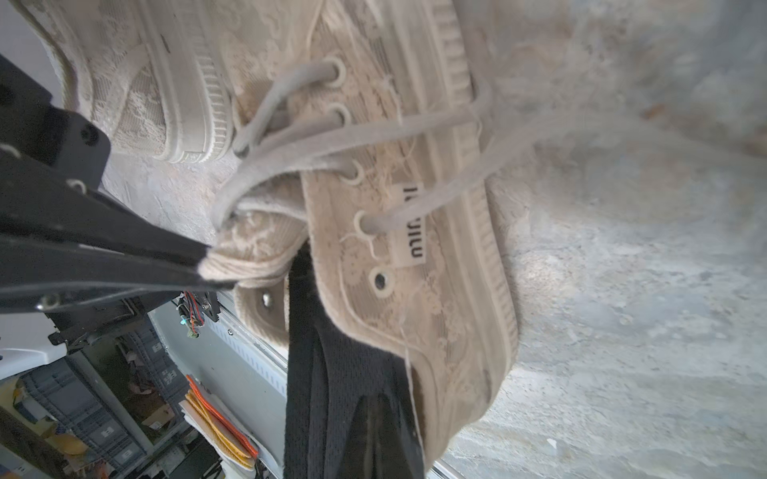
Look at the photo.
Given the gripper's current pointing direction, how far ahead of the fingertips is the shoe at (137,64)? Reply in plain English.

Along the tool axis, the shoe at (137,64) sits beyond the tool tip by 4.8 inches.

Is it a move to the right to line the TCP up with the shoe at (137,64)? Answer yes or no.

no

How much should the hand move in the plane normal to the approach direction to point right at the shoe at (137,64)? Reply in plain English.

To center the shoe at (137,64) on the tool axis, the gripper moves 5.4 inches to the left and 4.3 inches up.

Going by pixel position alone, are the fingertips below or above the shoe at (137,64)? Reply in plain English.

In the photo, the fingertips are below the shoe at (137,64).

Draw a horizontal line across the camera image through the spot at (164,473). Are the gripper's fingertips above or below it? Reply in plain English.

The gripper's fingertips appear above the spot at (164,473) in the camera image.

